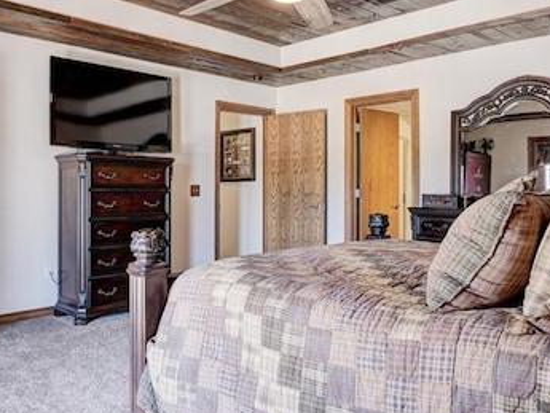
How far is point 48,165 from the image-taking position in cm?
418

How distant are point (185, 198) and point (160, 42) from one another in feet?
5.23

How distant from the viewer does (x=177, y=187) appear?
17.0 feet

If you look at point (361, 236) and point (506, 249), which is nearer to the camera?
point (506, 249)

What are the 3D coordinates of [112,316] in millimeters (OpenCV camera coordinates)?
(-1279, 859, 4150)

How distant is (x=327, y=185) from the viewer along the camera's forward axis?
18.8ft

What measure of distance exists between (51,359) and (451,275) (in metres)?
2.54

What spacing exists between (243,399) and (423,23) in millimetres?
3628

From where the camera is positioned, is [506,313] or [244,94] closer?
[506,313]

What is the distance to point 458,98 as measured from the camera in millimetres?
4795

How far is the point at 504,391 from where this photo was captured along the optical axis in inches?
50.7

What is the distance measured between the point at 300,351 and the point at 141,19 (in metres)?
3.44

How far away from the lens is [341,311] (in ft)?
5.13

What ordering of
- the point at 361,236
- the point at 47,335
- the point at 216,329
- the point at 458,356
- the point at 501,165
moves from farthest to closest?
1. the point at 361,236
2. the point at 501,165
3. the point at 47,335
4. the point at 216,329
5. the point at 458,356

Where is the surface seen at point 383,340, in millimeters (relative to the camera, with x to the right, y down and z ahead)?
(285, 355, 1463)

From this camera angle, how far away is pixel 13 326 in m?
3.87

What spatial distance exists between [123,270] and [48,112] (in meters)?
1.40

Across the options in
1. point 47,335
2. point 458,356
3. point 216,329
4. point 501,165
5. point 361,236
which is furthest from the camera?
point 361,236

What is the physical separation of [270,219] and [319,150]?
0.99 meters

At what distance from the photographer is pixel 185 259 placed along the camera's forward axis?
17.3ft

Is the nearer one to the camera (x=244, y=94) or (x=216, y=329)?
(x=216, y=329)

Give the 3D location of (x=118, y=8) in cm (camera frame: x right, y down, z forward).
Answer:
(-122, -154, 405)

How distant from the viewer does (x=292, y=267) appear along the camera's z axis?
2057mm
